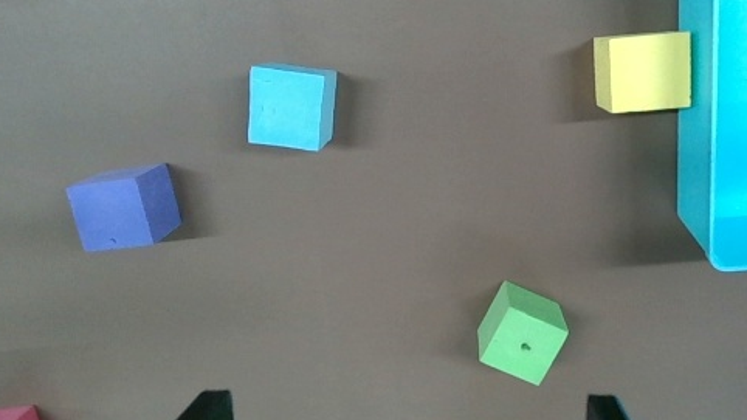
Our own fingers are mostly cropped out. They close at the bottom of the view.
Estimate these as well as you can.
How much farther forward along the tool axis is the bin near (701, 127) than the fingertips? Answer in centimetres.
approx. 32.1cm
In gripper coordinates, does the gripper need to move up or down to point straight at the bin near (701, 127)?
up
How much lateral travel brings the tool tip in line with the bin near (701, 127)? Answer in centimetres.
right by 21.0cm
